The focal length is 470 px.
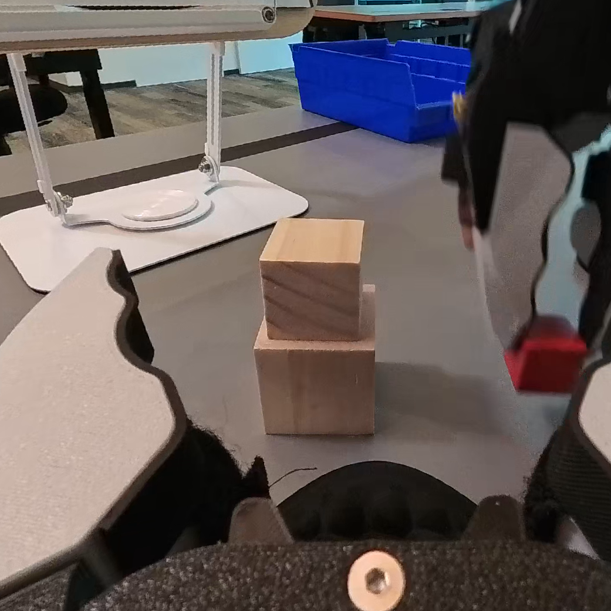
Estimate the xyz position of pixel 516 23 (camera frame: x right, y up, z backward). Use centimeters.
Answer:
(7.3, 9.7, -14.2)

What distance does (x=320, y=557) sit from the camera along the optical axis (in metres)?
0.056

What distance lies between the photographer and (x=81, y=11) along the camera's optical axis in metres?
0.294

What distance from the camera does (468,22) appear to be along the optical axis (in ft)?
8.753

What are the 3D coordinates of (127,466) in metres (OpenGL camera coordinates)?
(-0.023, -0.022, -0.073)

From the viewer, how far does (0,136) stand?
2.056 meters

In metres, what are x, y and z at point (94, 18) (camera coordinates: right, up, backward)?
(-0.126, 0.179, -0.299)

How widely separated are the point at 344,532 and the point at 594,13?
0.193m

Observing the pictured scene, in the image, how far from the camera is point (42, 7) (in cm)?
29.2

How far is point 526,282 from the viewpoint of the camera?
0.171m

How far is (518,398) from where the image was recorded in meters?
0.232

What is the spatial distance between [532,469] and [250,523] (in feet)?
0.586

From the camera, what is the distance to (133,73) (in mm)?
4474

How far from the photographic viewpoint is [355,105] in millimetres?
660
